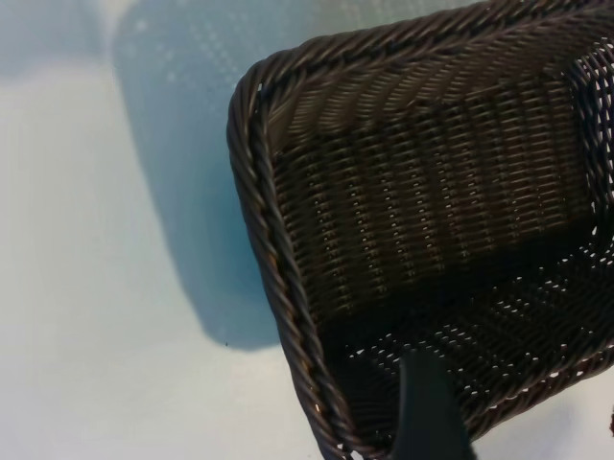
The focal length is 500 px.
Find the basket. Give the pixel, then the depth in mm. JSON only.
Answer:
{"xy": [421, 220], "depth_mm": 355}

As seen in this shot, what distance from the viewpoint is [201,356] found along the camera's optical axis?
326 millimetres

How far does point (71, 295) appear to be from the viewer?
29.0cm

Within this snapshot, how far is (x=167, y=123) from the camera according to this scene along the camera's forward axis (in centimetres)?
29.7

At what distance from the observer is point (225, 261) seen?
12.73 inches

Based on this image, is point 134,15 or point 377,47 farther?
point 134,15

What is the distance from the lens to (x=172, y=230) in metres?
0.307

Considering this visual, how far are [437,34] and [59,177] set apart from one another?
0.713 feet

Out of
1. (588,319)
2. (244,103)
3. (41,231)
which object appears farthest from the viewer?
(588,319)

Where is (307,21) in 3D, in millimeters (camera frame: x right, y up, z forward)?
(-4, 127, 324)

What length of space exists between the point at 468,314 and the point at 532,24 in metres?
0.193

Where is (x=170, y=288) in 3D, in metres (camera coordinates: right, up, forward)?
(-0.089, -0.045, 0.312)

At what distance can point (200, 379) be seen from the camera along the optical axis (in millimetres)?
327

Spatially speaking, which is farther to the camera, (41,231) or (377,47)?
(41,231)

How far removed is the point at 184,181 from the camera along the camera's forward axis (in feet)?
1.004

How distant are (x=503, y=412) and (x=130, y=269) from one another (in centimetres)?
22.8

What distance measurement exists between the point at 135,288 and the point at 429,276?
0.200m

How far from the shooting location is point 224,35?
11.94 inches
